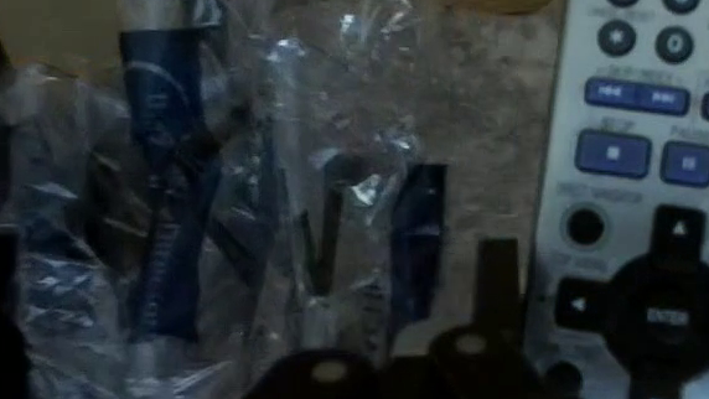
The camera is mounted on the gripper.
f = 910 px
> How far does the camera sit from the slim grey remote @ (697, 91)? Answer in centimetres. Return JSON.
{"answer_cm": 15.4}
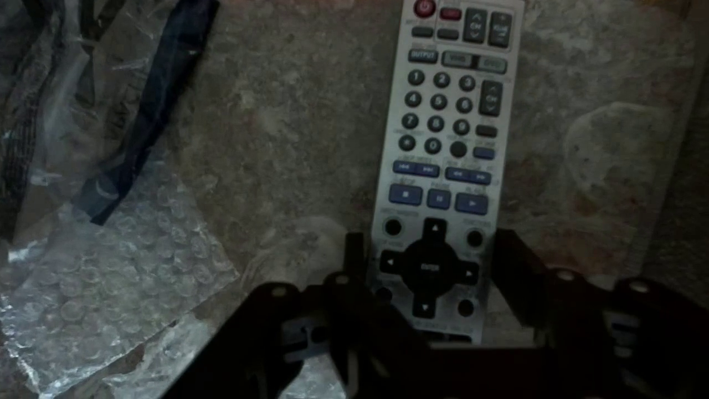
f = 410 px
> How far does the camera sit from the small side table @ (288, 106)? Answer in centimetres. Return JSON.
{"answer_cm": 19.0}
